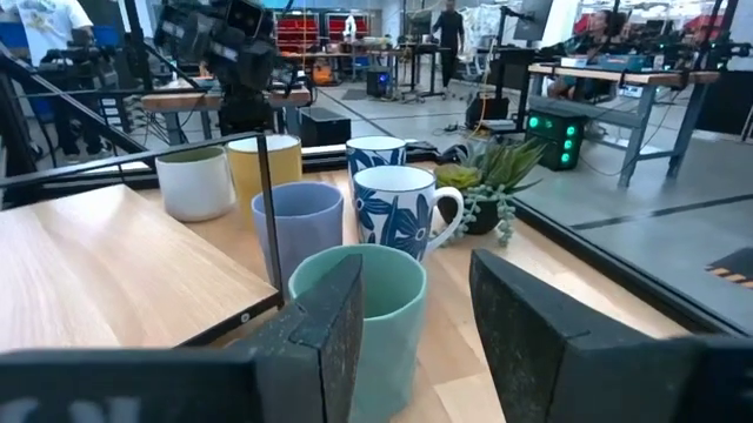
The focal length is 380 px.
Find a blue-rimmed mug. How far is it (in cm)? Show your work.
Location: (372, 152)
Endpoints: (348, 159), (405, 145)
Span in pixels = √((405 - 348)² + (159 - 145)²) = 59 px
Real span ≈ 7.9 cm
Distance = focal length · real span / span in pixels = 380 · 7.9 / 59 = 50.9 cm
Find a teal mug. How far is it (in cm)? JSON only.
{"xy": [393, 275], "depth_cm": 27.5}
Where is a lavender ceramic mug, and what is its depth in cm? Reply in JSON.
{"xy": [307, 203], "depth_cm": 40.3}
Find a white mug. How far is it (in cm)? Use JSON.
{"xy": [192, 170], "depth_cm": 50.7}
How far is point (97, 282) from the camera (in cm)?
32.3
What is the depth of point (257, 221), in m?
0.341
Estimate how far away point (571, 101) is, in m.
3.360
